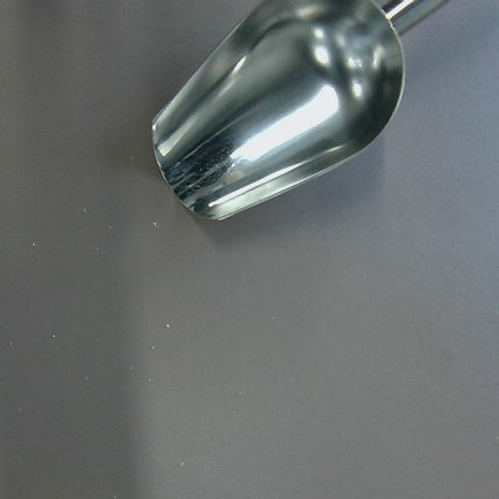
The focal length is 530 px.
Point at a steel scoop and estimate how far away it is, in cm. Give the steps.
Pixel: (281, 103)
Endpoints: (237, 26), (361, 149)
Size in the image = sqrt((361 - 237)^2 + (149 - 26)^2) = 175 px
Physical size: about 9.6 cm
Depth = focal length * physical size / size in the image = 530 * 9.6 / 175 = 29.1 cm
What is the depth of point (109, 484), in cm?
33.3
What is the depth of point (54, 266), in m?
0.33
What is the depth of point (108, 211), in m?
0.33
